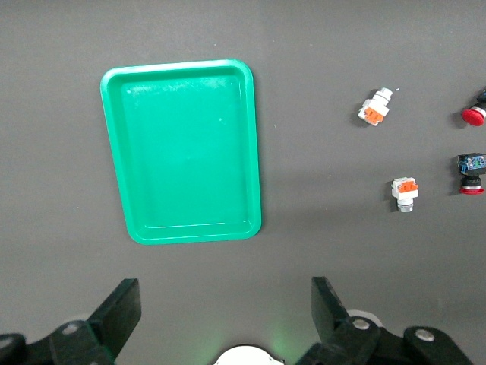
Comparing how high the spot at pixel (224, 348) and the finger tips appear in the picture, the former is lower.
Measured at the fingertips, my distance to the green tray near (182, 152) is 0.430 meters.
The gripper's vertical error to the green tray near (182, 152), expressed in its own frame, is 0.090 meters up.
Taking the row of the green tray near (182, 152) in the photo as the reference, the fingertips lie below it.
